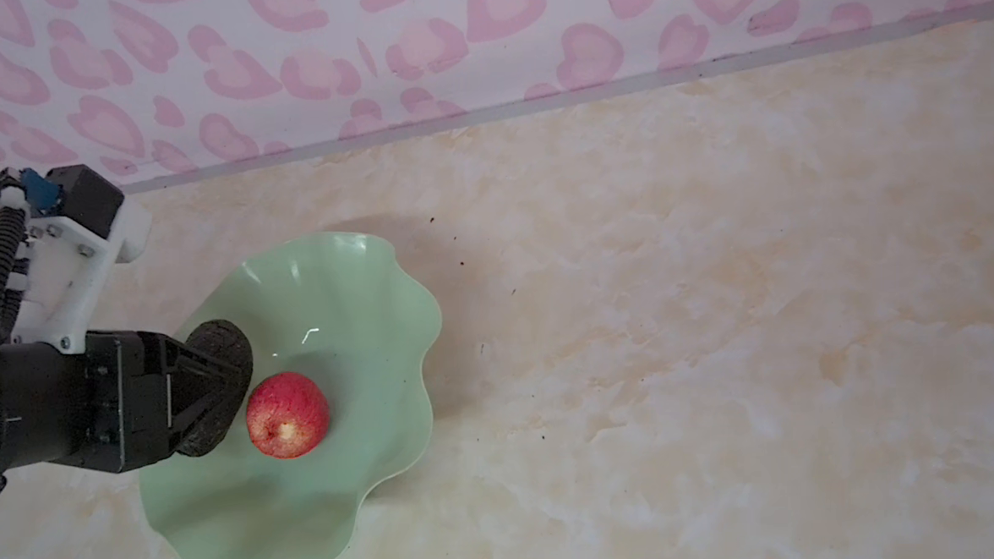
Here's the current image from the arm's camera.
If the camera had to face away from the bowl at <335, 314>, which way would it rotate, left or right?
right
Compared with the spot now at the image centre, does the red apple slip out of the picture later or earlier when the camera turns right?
earlier
